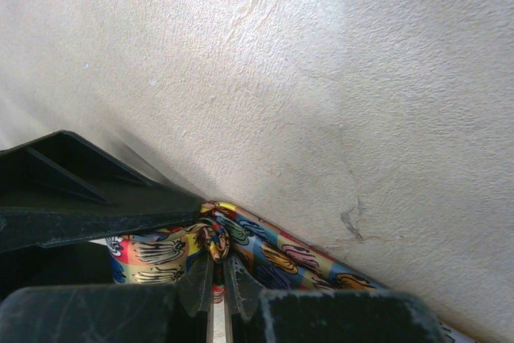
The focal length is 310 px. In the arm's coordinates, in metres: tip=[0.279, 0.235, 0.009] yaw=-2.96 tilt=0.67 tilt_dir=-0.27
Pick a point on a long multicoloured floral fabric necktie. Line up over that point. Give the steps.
Long multicoloured floral fabric necktie: at (155, 255)
Where the gripper would land: (231, 241)
Gap right in the picture ≈ -0.017 m
Gap up in the picture ≈ 0.007 m, ignoring height (the point only appears below the landing spot because of the viewpoint)
Picture right, in the arm's axes = (cos(yaw), sin(yaw)) = (cos(-2.96), sin(-2.96)) = (-0.984, -0.181)
Picture up, in the arm's axes = (-sin(yaw), cos(yaw)) = (0.181, -0.984)
Move = gap right × picture right + gap up × picture up = -0.017 × (-0.984, -0.181) + 0.007 × (0.181, -0.984) = (0.018, -0.004) m
New position = tip + move = (0.279, 0.235) + (0.018, -0.004) = (0.297, 0.231) m
Distance to move = √(0.018² + (-0.004)²) = 0.018 m
Lined up before moving (within 0.02 m)? 0.018 < 0.02, so yes
